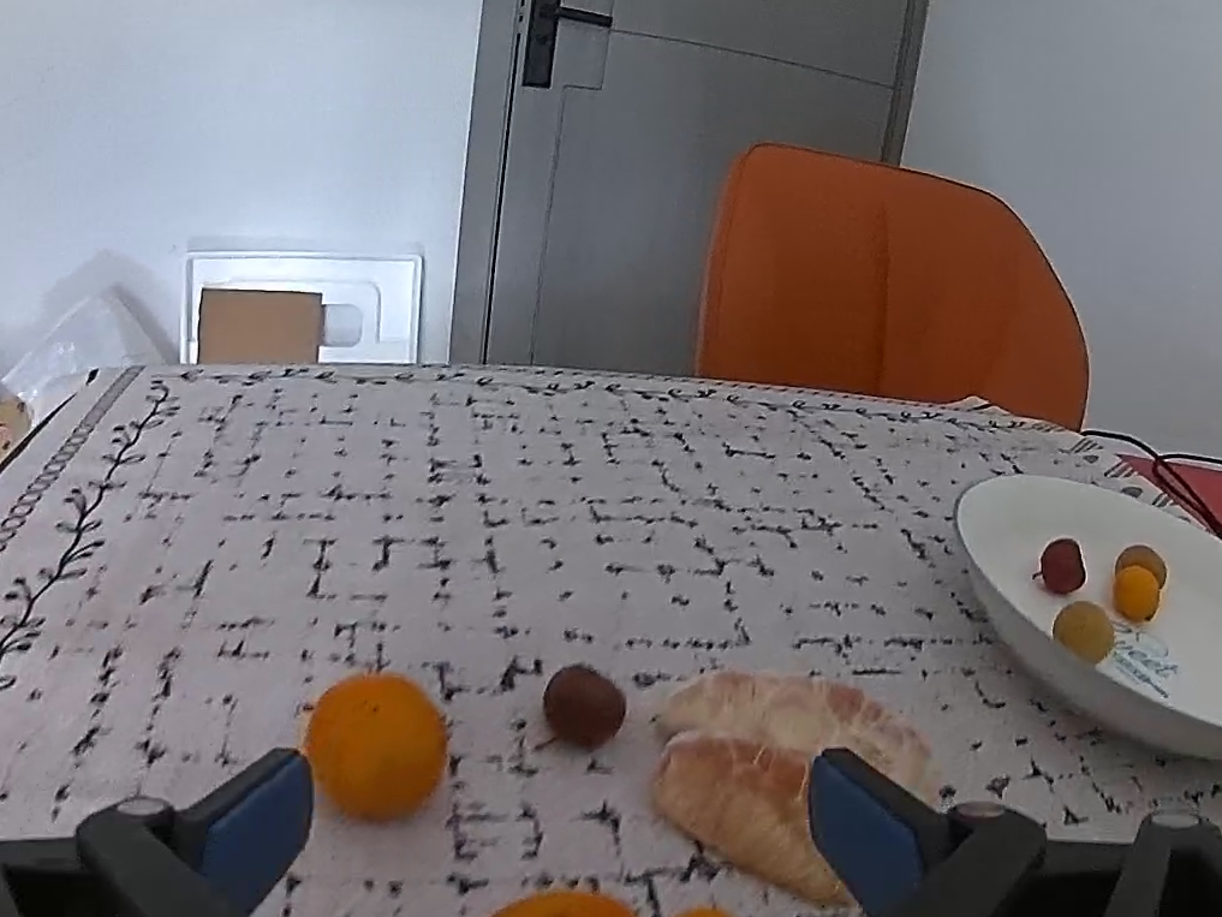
<question>For a two-finger grasp, how wide is the orange located at (377, 736)? Answer in a sentence.</question>
<answer>The true width of the orange located at (377, 736) is 3.8 cm.</answer>
<question>For a two-finger grasp, how wide is the dark small fruit located at (584, 703)? Answer in a sentence.</question>
<answer>The true width of the dark small fruit located at (584, 703) is 2.5 cm.</answer>
<question>Please identify which of the orange located at (377, 736) and the dark small fruit located at (584, 703) is nearest the camera. Answer in a sentence.</question>
<answer>In this photo, of the orange located at (377, 736) and the dark small fruit located at (584, 703), the one closer to the camera is the orange.</answer>
<question>Tell me the distance between the white plate located at (1211, 660) and the orange located at (377, 736). Answer in a sentence.</question>
<answer>The Euclidean distance from the white plate located at (1211, 660) to the orange located at (377, 736) measures 36.7 cm.</answer>
